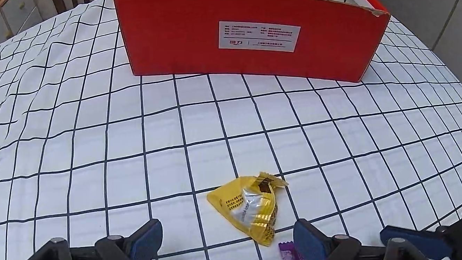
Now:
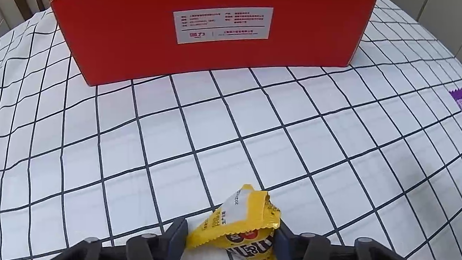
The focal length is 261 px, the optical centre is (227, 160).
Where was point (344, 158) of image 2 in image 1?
[350, 155]
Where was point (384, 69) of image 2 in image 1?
[391, 87]
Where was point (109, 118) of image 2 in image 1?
[153, 104]
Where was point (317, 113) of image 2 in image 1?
[329, 118]
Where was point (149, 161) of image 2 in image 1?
[187, 142]
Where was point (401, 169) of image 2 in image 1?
[398, 171]
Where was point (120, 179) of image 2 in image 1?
[160, 153]
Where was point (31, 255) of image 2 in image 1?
[68, 212]
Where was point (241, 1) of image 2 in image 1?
[275, 19]
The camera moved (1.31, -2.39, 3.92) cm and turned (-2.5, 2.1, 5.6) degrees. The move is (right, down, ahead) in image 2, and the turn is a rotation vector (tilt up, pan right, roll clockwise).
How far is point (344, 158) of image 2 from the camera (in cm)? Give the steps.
Same point in image 1: (350, 155)
Lens distortion: too large to triangulate
Estimated depth: about 19.9 cm
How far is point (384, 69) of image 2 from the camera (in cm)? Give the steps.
Same point in image 1: (391, 87)
Lens distortion: too large to triangulate
Estimated depth: about 25.9 cm
